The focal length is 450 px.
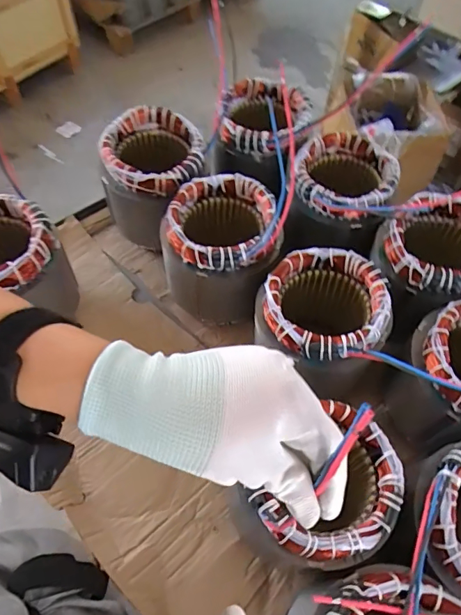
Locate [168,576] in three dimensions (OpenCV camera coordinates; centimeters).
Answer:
(-6.6, 28.6, 45.7)

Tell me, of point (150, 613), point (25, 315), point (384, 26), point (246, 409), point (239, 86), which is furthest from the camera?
point (384, 26)

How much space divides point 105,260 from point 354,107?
1447 mm

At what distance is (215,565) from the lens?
0.47 m

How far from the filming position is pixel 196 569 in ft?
1.53

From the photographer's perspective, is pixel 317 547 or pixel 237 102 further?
pixel 237 102

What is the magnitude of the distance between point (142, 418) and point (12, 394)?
0.08 meters

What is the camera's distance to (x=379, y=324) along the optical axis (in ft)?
1.59

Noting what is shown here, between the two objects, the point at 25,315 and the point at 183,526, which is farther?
the point at 183,526

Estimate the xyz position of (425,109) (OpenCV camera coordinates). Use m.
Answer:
(0.693, -0.699, 1.629)

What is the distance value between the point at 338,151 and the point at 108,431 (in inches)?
21.85

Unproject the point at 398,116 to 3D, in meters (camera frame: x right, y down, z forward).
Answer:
(0.679, -0.763, 1.845)

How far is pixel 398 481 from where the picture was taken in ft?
1.27

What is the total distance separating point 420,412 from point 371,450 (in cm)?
10.8

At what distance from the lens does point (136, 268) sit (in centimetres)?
71.8

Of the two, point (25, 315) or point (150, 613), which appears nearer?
point (25, 315)

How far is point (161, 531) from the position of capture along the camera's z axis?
489mm

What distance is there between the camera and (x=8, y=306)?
27.0cm

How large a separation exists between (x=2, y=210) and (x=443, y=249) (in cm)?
57.4

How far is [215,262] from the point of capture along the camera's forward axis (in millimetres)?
532

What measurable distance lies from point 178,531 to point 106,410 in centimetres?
32.5

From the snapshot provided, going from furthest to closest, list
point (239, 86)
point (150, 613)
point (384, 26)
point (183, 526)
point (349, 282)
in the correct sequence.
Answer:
point (384, 26), point (239, 86), point (349, 282), point (183, 526), point (150, 613)

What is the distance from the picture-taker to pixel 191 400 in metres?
0.23
